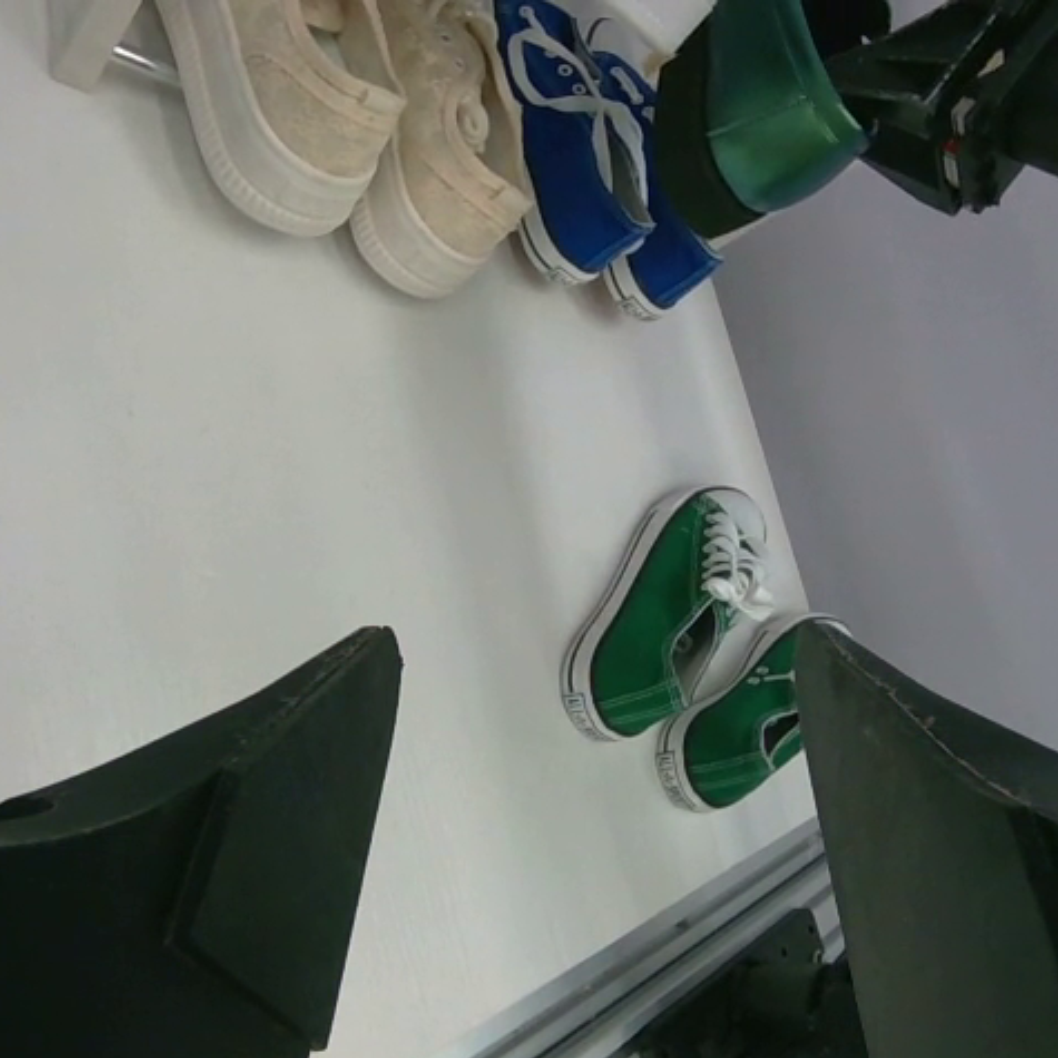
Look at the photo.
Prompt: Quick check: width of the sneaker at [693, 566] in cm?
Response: 8.0 centimetres

